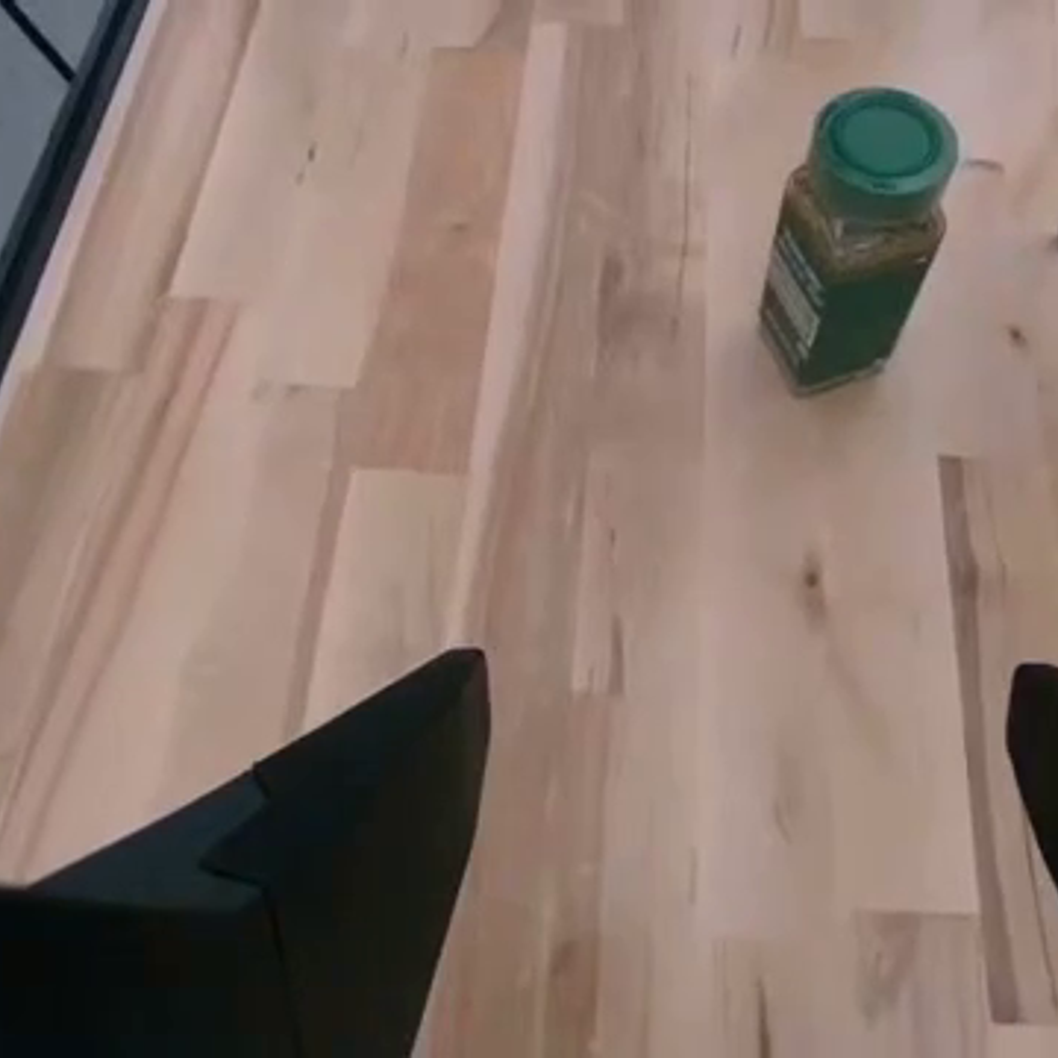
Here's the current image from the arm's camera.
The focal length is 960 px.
Prompt: How wide should I open the fingers to get around the green lid?
1: 21.2 centimeters
2: 7.4 centimeters
3: 4.4 centimeters
4: 12.5 centimeters
Response: 3: 4.4 centimeters

Prompt: Would you mind estimating how wide the green-lidded jar is?
1: 3.0 centimeters
2: 8.9 centimeters
3: 5.2 centimeters
Response: 3: 5.2 centimeters

Prompt: What's the real length of the green-lidded jar, longest dimension?
1: 11.1 centimeters
2: 7.5 centimeters
3: 5.0 centimeters
Response: 1: 11.1 centimeters

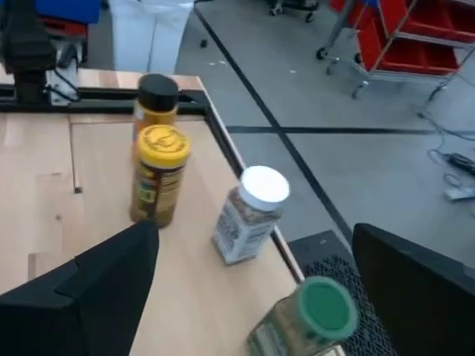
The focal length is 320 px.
Prompt: How wide should I open the fingers to get around the lid located at (x=263, y=187)?
1: 4.3 centimeters
2: 2.1 centimeters
3: 1.0 centimeters
Response: 1: 4.3 centimeters

